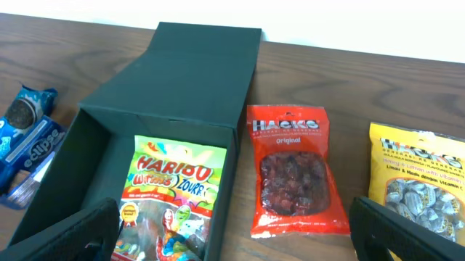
Input: Suppose the Oreo pack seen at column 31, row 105 moved straight down the image without any sideways drift. Would it end up in the right half of the frame?
Output: no
Input: Does a leftward nudge carry the Oreo pack toward the centre or away from the centre of the image?
Output: away from the centre
